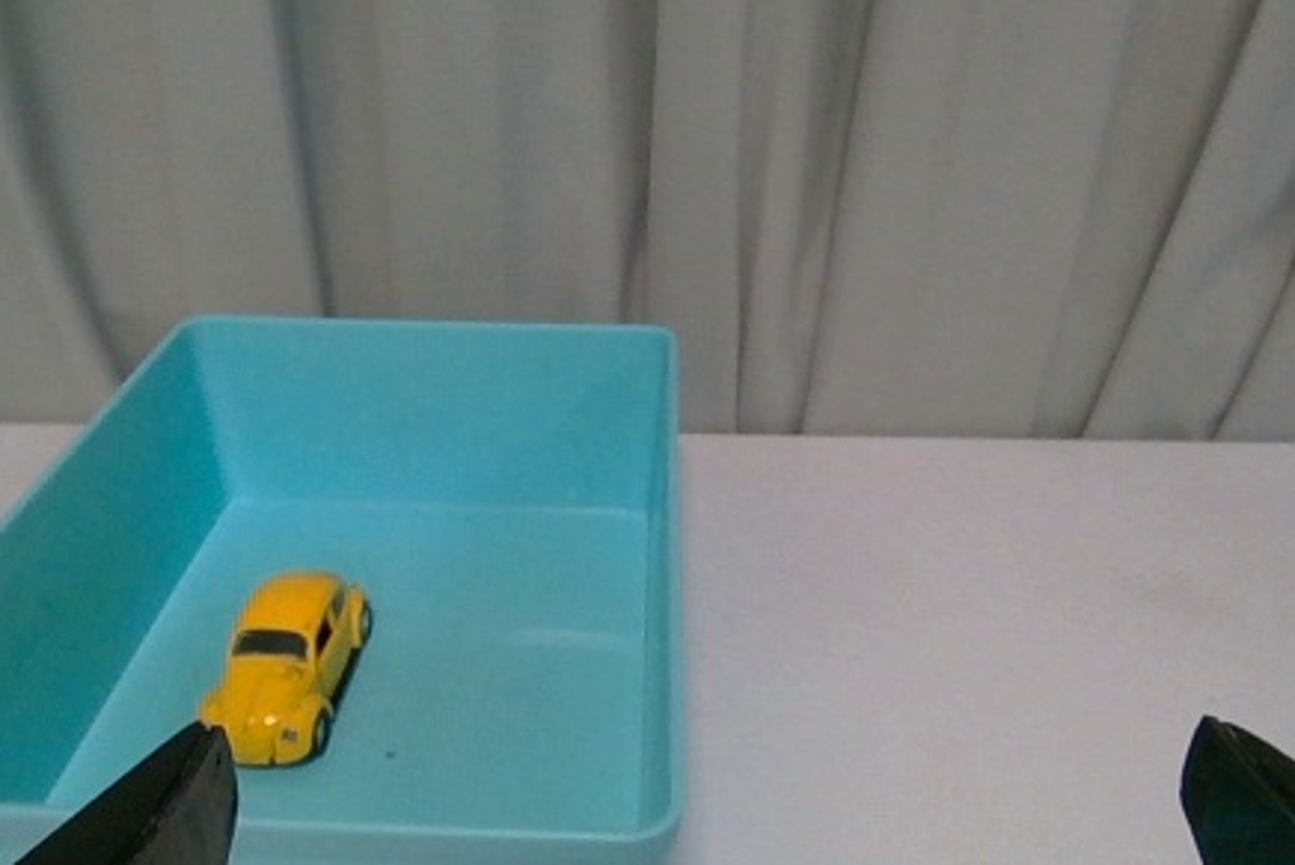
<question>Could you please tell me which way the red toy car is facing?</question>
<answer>The car is yellow, facing the camera.</answer>
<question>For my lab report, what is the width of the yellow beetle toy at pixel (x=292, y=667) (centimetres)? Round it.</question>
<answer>about 4 cm</answer>
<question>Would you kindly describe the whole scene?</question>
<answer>A small toy car sits inside an open, light blue bin on a pale surface. Grey curtains hang behind it, and the dark tips of a gripper show at the lower left and lower right. The right side of the surface is empty.</answer>
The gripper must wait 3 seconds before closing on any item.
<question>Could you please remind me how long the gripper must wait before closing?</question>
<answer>The gripper must wait 3 seconds before closing.</answer>
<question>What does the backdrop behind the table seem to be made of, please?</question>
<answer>Draped fabric.</answer>
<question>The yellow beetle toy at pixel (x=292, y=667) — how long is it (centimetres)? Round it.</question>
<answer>about 8 cm</answer>
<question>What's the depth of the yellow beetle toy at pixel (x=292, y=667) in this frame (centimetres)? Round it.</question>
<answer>about 43 cm</answer>
